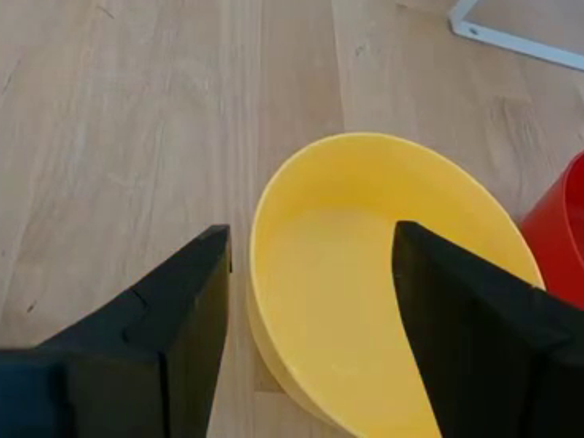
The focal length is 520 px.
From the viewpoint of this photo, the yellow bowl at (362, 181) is twenty-three centimetres away.
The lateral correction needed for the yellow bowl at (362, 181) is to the right.
